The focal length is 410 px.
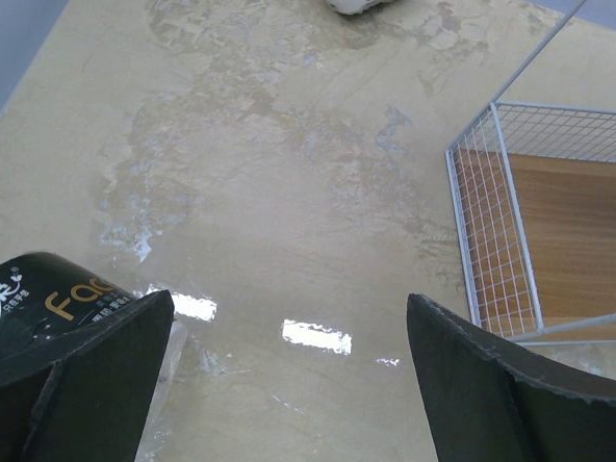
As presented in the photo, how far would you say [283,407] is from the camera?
309 mm

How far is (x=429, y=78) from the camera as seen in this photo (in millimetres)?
453

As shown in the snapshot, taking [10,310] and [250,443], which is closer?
[10,310]

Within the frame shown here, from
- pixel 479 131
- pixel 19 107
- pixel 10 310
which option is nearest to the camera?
pixel 10 310

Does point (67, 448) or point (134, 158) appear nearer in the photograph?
point (67, 448)

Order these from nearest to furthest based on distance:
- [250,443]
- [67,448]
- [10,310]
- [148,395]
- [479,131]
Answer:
[67,448]
[148,395]
[10,310]
[250,443]
[479,131]

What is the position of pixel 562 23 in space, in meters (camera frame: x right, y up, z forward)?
(0.176, 0.144, 0.278)

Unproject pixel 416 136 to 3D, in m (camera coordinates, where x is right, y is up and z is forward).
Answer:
(0.113, 0.098, 0.421)

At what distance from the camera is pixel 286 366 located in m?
0.319

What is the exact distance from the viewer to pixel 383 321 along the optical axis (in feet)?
1.136

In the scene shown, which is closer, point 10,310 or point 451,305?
point 10,310

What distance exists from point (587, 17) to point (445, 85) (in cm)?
26.7

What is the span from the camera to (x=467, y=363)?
95 millimetres

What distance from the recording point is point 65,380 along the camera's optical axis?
0.265 feet

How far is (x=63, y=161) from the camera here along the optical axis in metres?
0.347

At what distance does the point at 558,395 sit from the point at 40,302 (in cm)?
24.2

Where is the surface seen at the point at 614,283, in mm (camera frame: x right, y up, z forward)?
(297, -51, 385)

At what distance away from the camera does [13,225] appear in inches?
12.66

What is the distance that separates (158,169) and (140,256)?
81mm

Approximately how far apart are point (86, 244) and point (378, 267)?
24.5 centimetres

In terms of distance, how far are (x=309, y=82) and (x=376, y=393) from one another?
0.306 m

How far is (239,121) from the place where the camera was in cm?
39.1

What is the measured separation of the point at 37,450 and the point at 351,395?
10.88 inches
